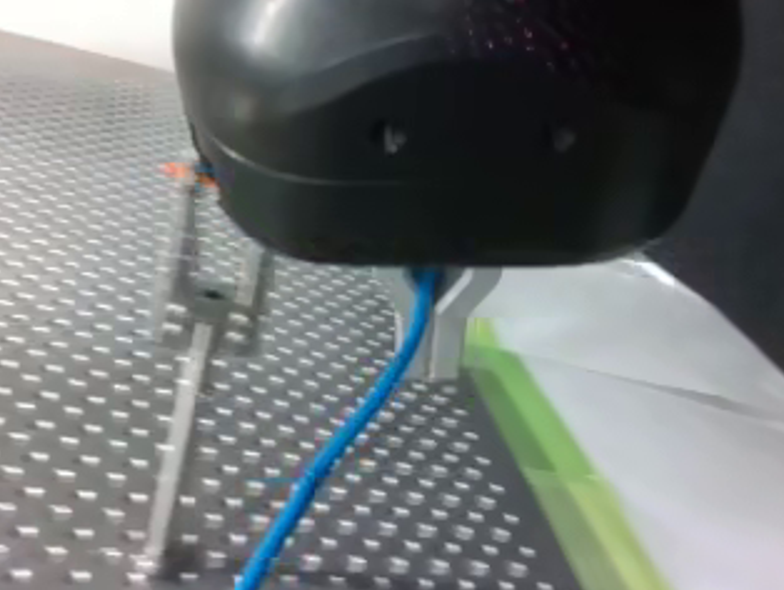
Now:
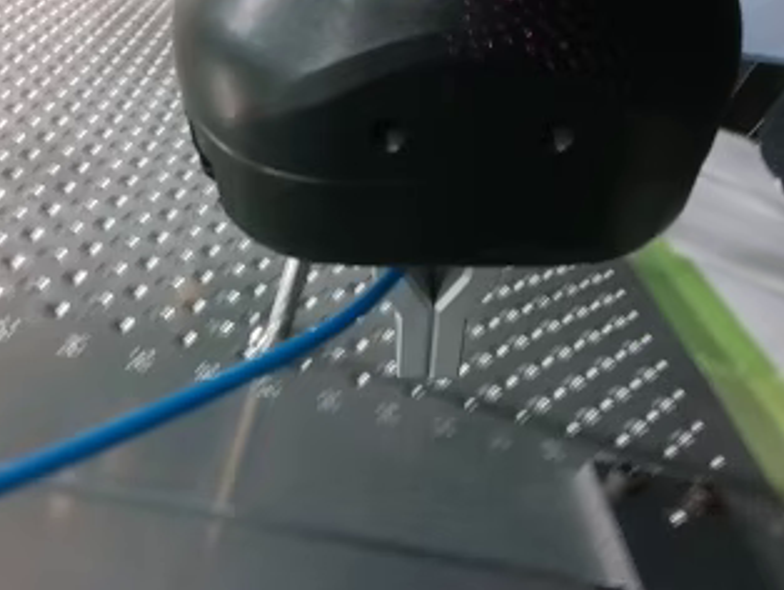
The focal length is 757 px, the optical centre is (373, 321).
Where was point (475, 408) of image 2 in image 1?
[340, 581]
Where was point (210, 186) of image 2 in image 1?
[79, 379]
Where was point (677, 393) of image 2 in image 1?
[511, 519]
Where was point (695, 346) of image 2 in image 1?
[524, 457]
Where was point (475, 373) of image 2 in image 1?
[342, 539]
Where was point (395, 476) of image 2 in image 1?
out of view
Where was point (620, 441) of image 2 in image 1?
[467, 586]
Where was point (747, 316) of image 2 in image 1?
[568, 409]
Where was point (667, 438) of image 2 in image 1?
[505, 575]
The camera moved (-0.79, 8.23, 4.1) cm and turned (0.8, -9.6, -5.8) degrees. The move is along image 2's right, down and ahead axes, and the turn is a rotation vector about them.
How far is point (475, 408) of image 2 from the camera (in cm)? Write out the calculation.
Same point in image 1: (340, 581)
Lens distortion: small
With the camera's turn undone = (340, 581) rotated by (-0.8, 9.6, 5.8) degrees = (440, 596)
Parallax in y = 596 - 408 = 188 px
Pixels from centre = 596 - 321 = 275 px
Depth = (focal length × move down - pixels from centre × move ahead) / parallax = (757 × 8.23 - 275 × 4.1) / 188 = (6230.11 - 1127.5) / 188 = 5102.61 / 188 = 27.1 cm
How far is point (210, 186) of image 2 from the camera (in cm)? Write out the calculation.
Same point in image 1: (79, 379)
Lens distortion: small
With the camera's turn undone = (79, 379) rotated by (-0.8, 9.6, 5.8) degrees = (212, 364)
Parallax in y = 364 - 186 = 178 px
Pixels from centre = 364 - 321 = 43 px
Depth = (focal length × move down - pixels from centre × move ahead) / parallax = (757 × 8.23 - 43 × 4.1) / 178 = (6230.11 - 176.3) / 178 = 6053.81 / 178 = 34.0 cm
